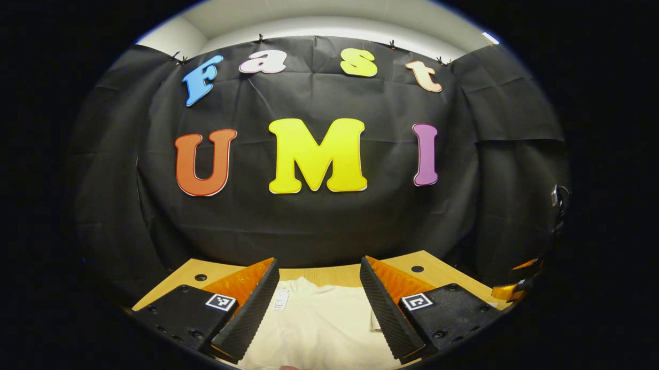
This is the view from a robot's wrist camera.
the worktop at x=331, y=275 vs the small white tag at x=280, y=299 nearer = the small white tag
the black cloth wall at x=314, y=227 distance from lens = 56.9 centimeters
farthest of the spot at pixel x=351, y=296 and the spot at pixel x=263, y=140 = the spot at pixel x=263, y=140
